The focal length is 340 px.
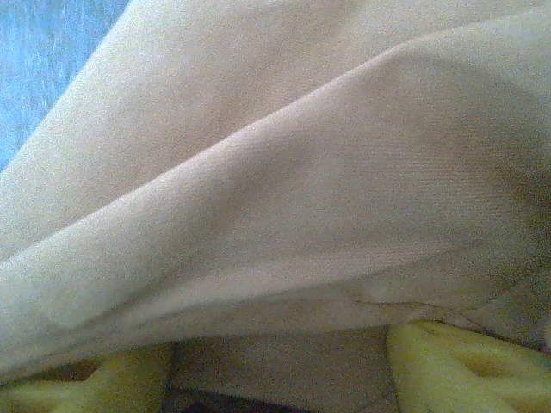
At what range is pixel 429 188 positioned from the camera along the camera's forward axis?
0.074m

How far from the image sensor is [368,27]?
3.17 inches

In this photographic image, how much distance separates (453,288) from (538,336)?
19 millimetres

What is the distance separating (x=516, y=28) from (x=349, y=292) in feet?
0.211

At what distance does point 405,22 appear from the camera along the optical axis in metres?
0.078

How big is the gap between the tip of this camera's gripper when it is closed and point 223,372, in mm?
21

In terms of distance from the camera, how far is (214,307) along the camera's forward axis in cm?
7.3

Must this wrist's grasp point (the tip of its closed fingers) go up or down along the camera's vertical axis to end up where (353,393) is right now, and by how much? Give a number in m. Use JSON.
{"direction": "down", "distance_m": 0.018}

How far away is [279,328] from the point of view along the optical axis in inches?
3.14

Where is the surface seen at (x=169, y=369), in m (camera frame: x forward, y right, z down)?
(0.090, -0.030, 0.045)

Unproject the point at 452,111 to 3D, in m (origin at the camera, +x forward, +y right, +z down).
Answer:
(0.072, 0.037, -0.020)

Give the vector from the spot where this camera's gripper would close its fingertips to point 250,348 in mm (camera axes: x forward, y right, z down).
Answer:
(0, -8, 5)

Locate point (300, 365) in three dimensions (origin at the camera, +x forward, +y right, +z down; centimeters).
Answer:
(9.4, 0.6, 4.5)

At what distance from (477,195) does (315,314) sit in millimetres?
45

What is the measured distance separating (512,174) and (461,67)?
0.025m

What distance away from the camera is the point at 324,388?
95 millimetres

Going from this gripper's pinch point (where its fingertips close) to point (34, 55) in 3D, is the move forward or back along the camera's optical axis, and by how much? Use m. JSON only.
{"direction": "forward", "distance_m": 0.169}

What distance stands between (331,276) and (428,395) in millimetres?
31

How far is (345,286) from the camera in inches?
3.04

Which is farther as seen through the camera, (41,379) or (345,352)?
(345,352)

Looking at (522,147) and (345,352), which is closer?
(522,147)

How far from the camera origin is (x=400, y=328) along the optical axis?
8.4cm

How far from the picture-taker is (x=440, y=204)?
0.243ft

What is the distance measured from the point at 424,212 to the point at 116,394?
0.238 ft
